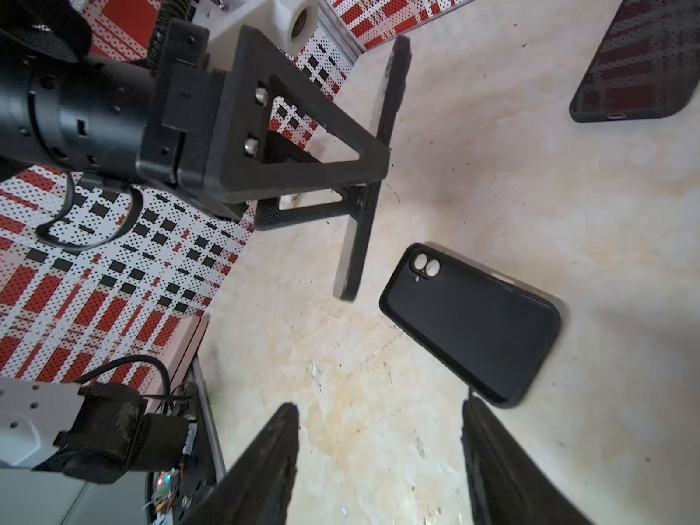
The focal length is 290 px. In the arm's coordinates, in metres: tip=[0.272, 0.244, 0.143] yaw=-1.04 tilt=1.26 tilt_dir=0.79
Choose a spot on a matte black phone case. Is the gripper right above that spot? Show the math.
Matte black phone case: pixel (487, 327)
Spot straight below the gripper: (516, 466)
Offset right in the picture ≈ 0.005 m, after correcting for the viewing angle (in raw pixels, the point is left of the landing spot)
Offset up in the picture ≈ 0.081 m
Picture right, in the arm's axes = (cos(yaw), sin(yaw)) = (cos(-1.04), sin(-1.04)) = (0.506, -0.862)
Picture up, in the arm's axes = (-sin(yaw), cos(yaw)) = (0.862, 0.506)
Move = offset right × picture right + offset up × picture up = 0.005 × (0.506, -0.862) + 0.081 × (0.862, 0.506) = (0.072, 0.037) m
Target = tip + move = (0.272, 0.244) + (0.072, 0.037) = (0.344, 0.281) m
Length of the move = √(0.072² + 0.037²) = 0.081 m
Lined up (within 0.02 m)? 0.081 ≥ 0.02, so no
